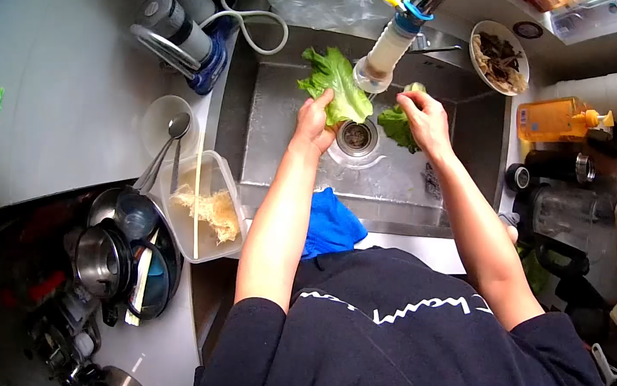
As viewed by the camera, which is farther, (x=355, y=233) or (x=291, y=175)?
(x=355, y=233)

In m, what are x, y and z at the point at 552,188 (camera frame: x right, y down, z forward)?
(0.597, -0.017, 0.456)

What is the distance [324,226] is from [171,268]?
0.291m

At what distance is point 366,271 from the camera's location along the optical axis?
334 millimetres

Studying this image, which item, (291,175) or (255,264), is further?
(291,175)

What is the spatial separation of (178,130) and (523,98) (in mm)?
787

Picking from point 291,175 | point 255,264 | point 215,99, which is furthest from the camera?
point 215,99

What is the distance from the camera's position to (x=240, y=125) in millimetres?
634

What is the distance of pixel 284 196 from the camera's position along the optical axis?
1.174ft

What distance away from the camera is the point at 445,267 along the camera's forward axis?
45.9 centimetres

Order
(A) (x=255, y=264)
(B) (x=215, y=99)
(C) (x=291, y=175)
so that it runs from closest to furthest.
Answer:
1. (A) (x=255, y=264)
2. (C) (x=291, y=175)
3. (B) (x=215, y=99)

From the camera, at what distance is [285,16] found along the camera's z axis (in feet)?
1.372

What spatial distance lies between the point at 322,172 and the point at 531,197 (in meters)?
0.525

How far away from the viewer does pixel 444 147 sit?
0.337m

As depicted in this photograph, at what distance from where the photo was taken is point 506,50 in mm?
426

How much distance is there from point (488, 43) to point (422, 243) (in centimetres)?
47.4

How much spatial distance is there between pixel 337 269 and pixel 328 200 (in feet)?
0.447

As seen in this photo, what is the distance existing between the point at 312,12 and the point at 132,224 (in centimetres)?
50.5

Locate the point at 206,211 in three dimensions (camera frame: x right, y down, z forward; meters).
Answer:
(-0.165, 0.029, 0.407)

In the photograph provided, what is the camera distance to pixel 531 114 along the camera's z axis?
0.420m

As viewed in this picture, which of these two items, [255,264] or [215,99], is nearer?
[255,264]

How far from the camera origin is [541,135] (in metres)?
0.434

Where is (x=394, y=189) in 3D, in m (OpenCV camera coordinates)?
(0.230, -0.011, 0.696)
